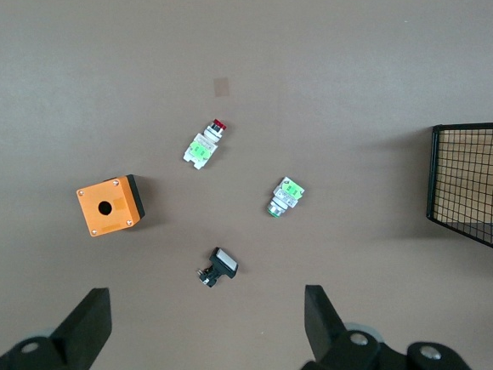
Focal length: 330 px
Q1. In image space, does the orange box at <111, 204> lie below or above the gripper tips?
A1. above

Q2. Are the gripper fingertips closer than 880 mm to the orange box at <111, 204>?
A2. yes

